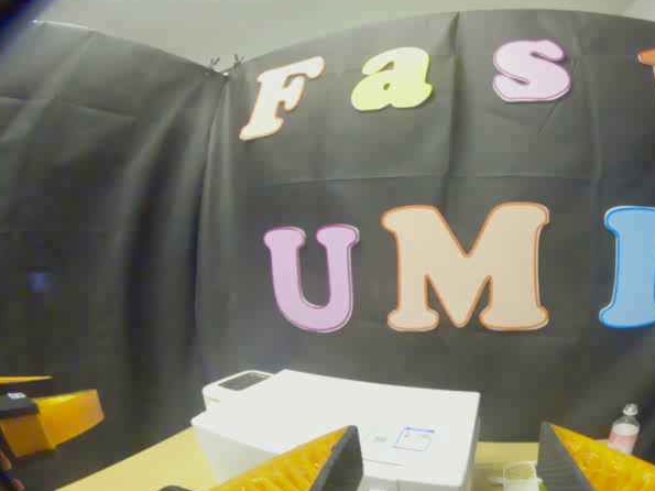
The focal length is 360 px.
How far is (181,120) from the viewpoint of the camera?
3.318 ft

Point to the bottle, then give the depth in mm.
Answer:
[623, 429], 428 mm

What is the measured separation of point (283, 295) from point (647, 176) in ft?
3.187

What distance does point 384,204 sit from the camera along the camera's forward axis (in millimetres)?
819

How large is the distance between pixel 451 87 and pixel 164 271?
3.124 ft

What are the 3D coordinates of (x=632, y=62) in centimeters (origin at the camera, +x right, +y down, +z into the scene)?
(67.1, -57.1, 52.2)

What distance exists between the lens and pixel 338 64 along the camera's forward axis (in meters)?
0.900

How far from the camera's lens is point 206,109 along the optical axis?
1082 millimetres

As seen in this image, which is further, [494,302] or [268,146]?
[268,146]

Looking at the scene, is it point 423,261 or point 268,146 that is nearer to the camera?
point 423,261

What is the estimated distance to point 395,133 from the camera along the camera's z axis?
2.673 feet

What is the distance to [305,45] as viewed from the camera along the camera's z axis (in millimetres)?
962

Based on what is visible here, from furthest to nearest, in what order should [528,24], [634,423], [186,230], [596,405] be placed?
[186,230] > [528,24] > [596,405] > [634,423]

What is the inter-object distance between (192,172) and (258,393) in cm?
78.8

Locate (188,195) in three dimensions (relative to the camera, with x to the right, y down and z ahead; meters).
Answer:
(-0.453, -0.184, 1.064)

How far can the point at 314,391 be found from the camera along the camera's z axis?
0.629 meters

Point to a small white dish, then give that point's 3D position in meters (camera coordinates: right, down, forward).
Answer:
[524,481], at (0.362, 0.559, 0.493)

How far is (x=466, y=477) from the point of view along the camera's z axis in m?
0.321

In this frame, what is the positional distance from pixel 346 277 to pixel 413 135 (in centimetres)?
42.0
